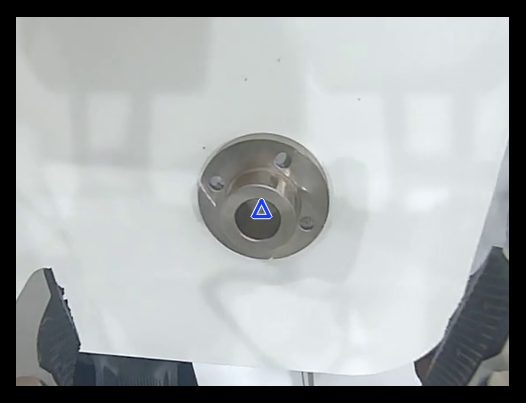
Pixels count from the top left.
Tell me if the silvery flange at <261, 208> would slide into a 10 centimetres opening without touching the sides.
yep

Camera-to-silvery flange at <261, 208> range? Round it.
approximately 17 centimetres

